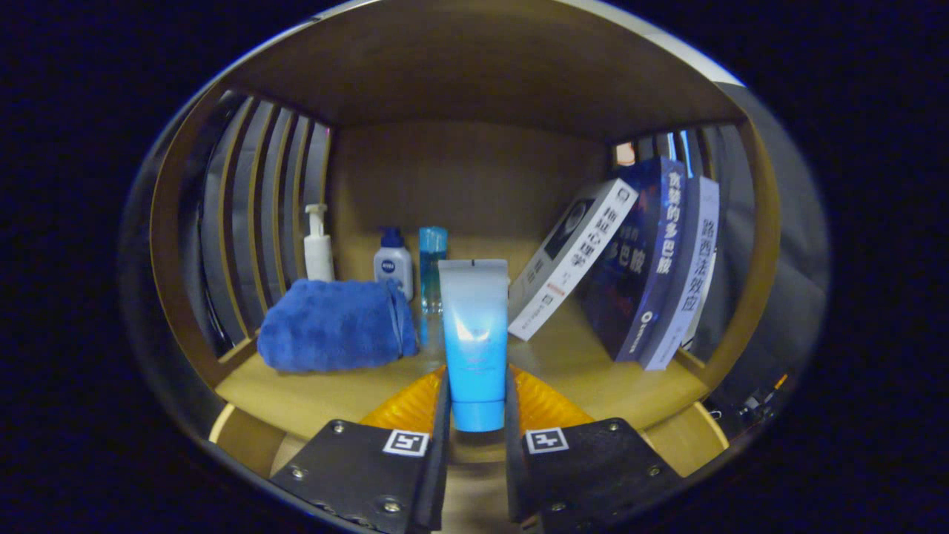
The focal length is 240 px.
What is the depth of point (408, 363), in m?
0.229
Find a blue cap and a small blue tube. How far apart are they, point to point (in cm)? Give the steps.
Blue cap: at (479, 416), depth: about 11.3 cm
Small blue tube: at (472, 277), depth: about 12.4 cm
Offset across the image: about 8.8 cm
Depth offset = 12.4 - 11.3 = 1.1 cm
Total distance = sqrt(offset across the image^2 + depth offset^2) = sqrt(8.8^2 + 1.1^2) = 8.9 cm
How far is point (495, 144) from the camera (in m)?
0.354
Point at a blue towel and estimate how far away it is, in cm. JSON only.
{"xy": [337, 327], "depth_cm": 19.0}
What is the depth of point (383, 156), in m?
0.342
